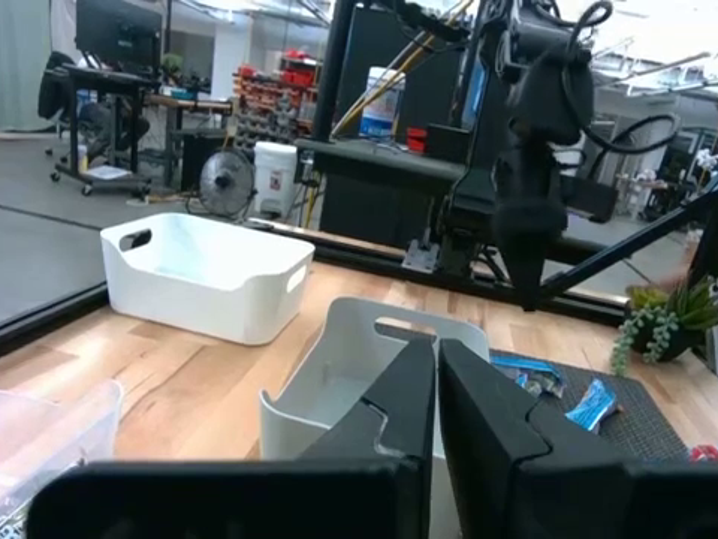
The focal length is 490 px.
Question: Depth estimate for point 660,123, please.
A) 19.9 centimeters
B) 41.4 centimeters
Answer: B)

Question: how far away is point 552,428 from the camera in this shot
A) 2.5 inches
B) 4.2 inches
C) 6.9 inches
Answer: A)

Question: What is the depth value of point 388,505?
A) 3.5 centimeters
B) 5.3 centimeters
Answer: A)

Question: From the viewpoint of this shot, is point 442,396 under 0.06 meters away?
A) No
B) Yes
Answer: A)

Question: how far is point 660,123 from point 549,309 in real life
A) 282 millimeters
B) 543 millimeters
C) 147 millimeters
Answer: B)

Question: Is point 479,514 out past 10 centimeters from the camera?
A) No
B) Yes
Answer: A)

